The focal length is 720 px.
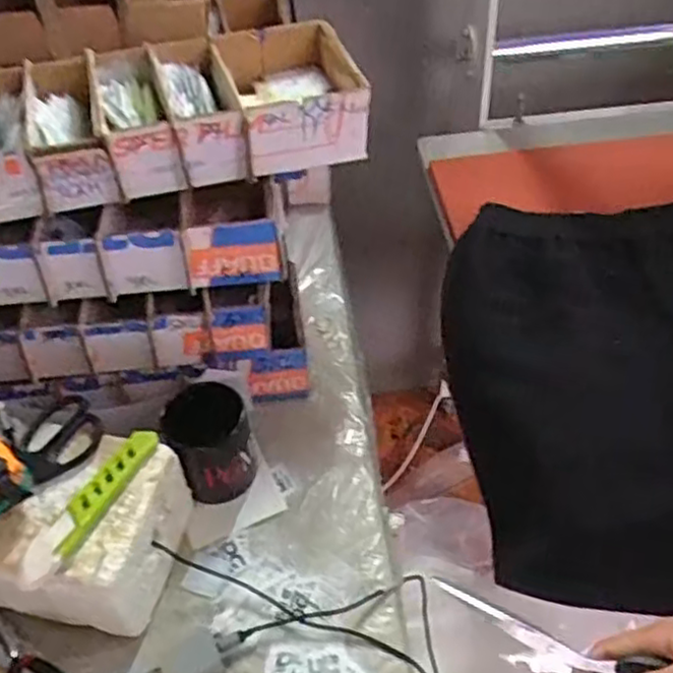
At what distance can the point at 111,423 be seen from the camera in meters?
0.66

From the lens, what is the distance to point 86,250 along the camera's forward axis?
66.5cm

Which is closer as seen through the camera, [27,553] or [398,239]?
[27,553]

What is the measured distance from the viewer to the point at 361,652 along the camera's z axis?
24.21 inches

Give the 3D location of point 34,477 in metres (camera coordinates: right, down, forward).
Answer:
(-0.259, 0.121, 0.613)

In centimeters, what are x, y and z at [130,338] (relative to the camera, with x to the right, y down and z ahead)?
(-20.5, 0.2, 71.3)

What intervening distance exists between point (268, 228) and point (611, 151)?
1.551 ft

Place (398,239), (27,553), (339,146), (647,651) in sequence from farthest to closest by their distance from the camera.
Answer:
(398,239) → (339,146) → (27,553) → (647,651)

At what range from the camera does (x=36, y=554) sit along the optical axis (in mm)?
551

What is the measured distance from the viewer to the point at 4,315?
29.28 inches

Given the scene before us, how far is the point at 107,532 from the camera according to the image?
0.59 metres

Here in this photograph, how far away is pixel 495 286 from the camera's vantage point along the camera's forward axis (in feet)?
2.33

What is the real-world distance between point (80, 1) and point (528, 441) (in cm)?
73.4

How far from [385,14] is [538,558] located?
961 millimetres

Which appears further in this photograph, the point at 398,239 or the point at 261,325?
the point at 398,239

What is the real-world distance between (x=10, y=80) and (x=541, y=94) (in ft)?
2.53

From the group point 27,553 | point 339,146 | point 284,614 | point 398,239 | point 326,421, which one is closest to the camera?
point 27,553

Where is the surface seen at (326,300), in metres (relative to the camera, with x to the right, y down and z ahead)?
(-0.013, -0.047, 0.935)

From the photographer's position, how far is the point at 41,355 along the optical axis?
2.353 ft

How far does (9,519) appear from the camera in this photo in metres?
0.60

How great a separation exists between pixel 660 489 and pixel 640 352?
15.0 cm

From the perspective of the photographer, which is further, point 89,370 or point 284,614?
point 89,370

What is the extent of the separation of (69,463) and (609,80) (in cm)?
95.8
